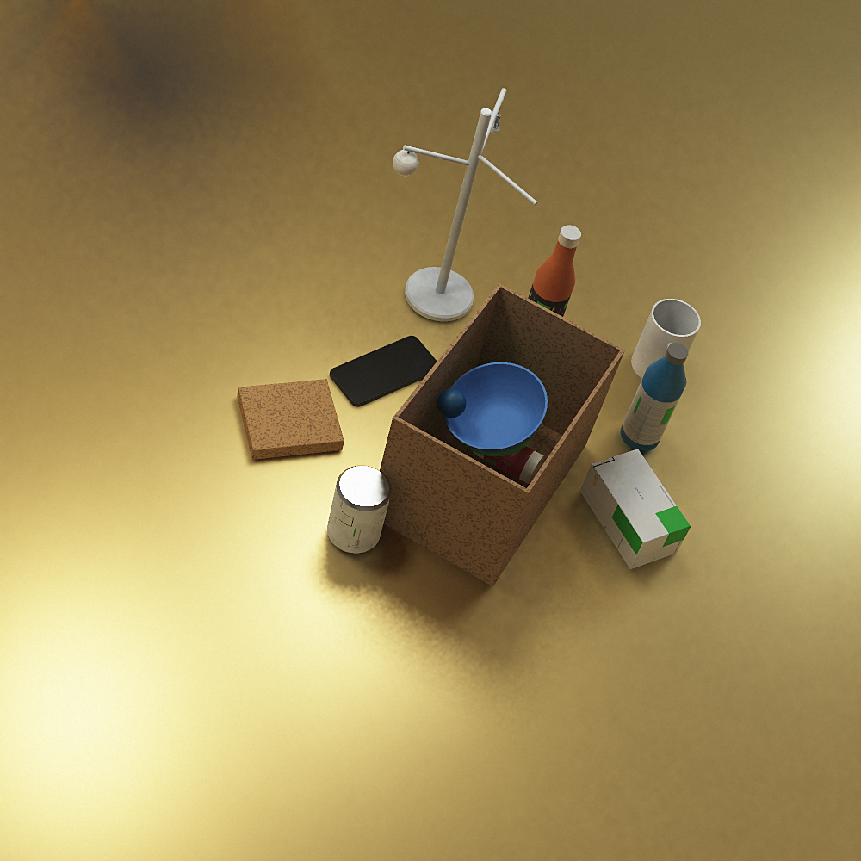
The camera is separated from point 674,295 by 2.53 metres.
The bottle at 655,399 lies at a distance from the can at 358,509 of about 0.48 metres.
Looking through the camera, point 455,417 is about 2.09 metres away.
Relative to the camera, the box at 634,508 sits at a depth of 2.15 metres.
The depth at point 257,410 is 2.20 metres.
The depth at the bottle at 655,399 is 2.22 metres.
A straight line from point 674,295 to the box at 634,508 would be 0.51 metres long.
